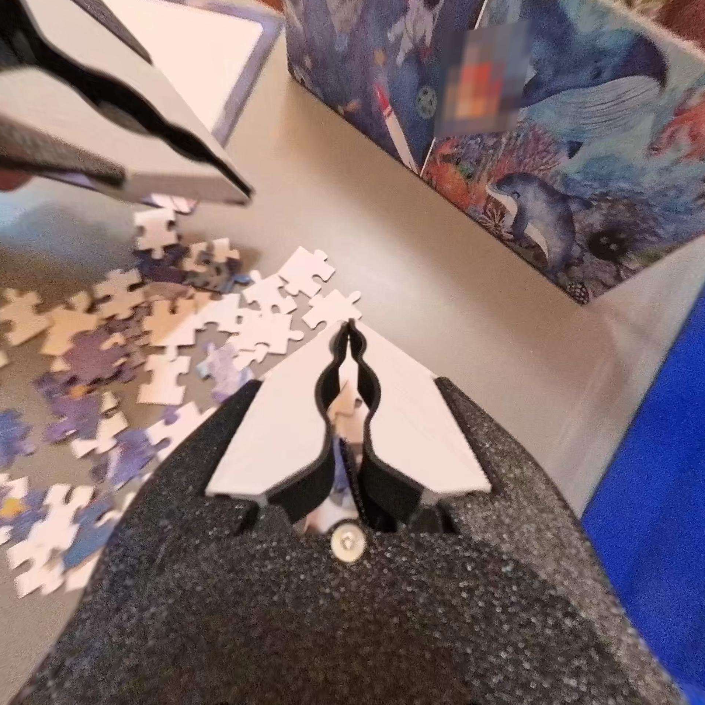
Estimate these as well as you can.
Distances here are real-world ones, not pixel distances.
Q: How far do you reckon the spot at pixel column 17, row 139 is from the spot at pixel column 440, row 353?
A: 216 millimetres
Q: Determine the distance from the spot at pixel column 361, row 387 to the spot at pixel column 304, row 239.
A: 148 millimetres
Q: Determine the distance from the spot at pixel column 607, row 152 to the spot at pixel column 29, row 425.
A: 361 millimetres
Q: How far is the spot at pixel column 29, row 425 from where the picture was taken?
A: 186 millimetres
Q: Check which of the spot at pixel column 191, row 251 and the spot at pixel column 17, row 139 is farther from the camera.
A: the spot at pixel column 191, row 251
